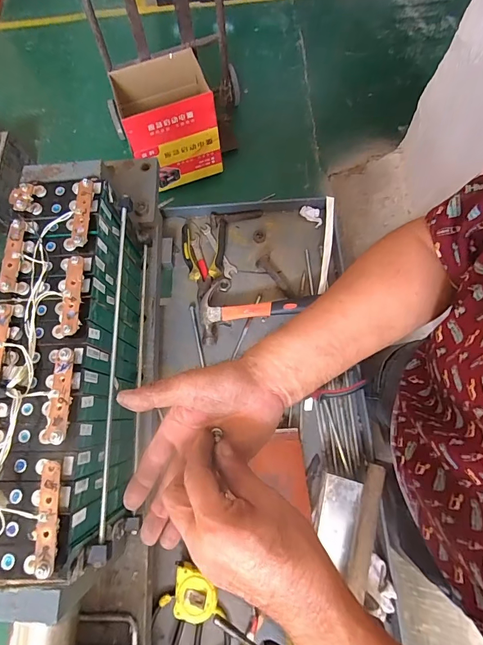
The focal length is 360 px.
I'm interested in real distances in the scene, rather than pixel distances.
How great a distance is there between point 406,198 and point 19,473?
149.6cm

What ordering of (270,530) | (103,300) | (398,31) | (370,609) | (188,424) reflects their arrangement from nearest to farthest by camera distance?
(270,530)
(188,424)
(103,300)
(370,609)
(398,31)

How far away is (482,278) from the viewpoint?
0.31 meters

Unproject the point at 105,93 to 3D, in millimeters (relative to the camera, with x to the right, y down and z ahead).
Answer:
(-669, -1134, 1617)

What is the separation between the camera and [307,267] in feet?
2.59

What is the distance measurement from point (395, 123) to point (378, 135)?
0.374 feet

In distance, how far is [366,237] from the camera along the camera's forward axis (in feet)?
4.89

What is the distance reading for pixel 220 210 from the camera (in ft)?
2.66

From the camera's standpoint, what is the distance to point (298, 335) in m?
0.35

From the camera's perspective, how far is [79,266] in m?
0.46

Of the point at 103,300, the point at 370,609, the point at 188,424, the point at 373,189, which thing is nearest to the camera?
the point at 188,424

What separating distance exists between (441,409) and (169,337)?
50.3cm

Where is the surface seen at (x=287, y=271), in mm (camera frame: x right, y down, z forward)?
(96, -118, 794)

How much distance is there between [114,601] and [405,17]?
2.93m

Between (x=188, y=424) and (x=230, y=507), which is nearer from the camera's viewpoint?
(x=230, y=507)

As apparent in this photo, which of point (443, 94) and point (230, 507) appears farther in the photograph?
point (443, 94)

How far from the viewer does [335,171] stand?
1.67 m

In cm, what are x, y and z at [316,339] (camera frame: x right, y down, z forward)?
(6.8, 1.3, 34.7)

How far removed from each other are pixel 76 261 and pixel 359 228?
130.8 centimetres

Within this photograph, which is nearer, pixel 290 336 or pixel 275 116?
pixel 290 336

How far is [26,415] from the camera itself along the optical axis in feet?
1.40

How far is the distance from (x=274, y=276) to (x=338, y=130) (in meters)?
1.34

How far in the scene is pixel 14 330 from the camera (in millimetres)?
447
